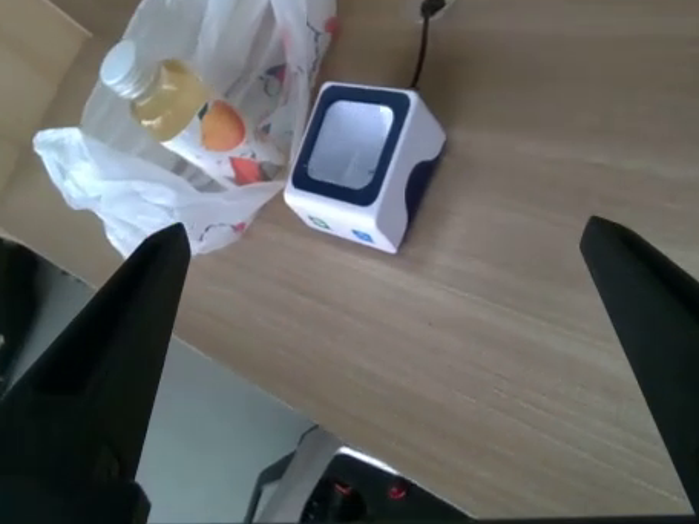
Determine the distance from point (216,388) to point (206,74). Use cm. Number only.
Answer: 101
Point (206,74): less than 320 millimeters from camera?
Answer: no
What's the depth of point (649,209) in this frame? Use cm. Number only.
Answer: 35
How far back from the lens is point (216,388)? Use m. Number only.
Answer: 1.39
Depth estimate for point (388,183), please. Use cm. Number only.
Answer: 38
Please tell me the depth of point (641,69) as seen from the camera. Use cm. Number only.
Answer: 40
